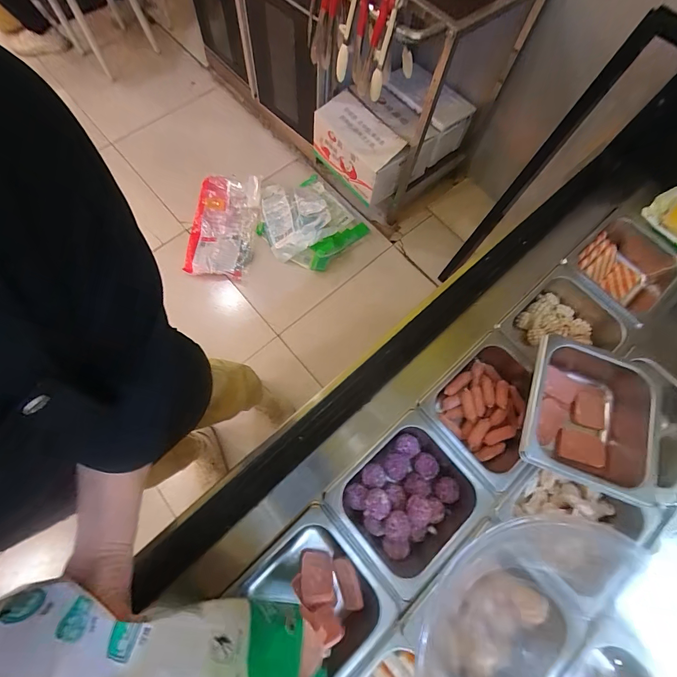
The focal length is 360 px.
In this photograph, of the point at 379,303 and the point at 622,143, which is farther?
the point at 379,303

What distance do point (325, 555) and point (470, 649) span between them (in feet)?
0.648

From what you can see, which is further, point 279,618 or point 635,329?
point 635,329

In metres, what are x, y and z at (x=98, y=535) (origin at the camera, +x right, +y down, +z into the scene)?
(-0.240, 0.195, 0.374)

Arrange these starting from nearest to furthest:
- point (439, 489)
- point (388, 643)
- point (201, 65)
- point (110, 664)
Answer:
point (110, 664), point (388, 643), point (439, 489), point (201, 65)

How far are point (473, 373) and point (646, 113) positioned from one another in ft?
1.594

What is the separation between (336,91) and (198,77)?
1017 mm

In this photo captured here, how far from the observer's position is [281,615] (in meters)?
0.405

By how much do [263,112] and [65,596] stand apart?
179.7 cm

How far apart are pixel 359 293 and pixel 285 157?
2.587 ft

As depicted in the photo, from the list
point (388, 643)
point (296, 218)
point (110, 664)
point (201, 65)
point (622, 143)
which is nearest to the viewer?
point (110, 664)

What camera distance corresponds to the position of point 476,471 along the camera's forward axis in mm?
492

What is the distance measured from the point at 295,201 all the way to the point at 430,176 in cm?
56.1

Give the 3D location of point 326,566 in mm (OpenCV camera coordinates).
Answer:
(-16, 296, 495)

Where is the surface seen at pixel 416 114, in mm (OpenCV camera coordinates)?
(282, -817, 1258)

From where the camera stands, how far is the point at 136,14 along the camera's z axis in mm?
1734

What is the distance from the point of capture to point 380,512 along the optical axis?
0.481 m

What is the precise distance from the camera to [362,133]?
3.947 feet

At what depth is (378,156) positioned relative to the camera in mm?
1162

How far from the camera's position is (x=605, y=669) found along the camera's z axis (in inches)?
19.06

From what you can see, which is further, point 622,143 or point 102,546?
point 622,143

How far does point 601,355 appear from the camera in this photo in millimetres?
479

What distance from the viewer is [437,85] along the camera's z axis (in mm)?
834
